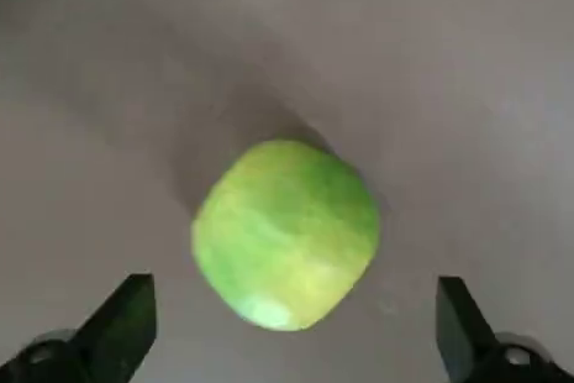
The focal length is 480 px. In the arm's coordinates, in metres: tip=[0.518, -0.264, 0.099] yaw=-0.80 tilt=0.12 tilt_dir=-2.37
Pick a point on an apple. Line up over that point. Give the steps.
Apple: pixel (285, 232)
Where the gripper would land: (304, 235)
Offset right in the image ≈ -0.008 m
Offset up in the image ≈ 0.001 m
Image right, in the arm's axes = (cos(yaw), sin(yaw)) = (cos(-0.80), sin(-0.80)) = (0.697, -0.717)
Image up, in the arm's axes = (-sin(yaw), cos(yaw)) = (0.717, 0.697)
Move = offset right × image right + offset up × image up = -0.008 × (0.697, -0.717) + 0.001 × (0.717, 0.697) = (-0.005, 0.006) m
New position = tip + move = (0.518, -0.264) + (-0.005, 0.006) = (0.513, -0.258) m
Length of the move = √((-0.005)² + 0.006²) = 0.008 m
Already lined up (within 0.02 m)? 0.008 < 0.02, so yes
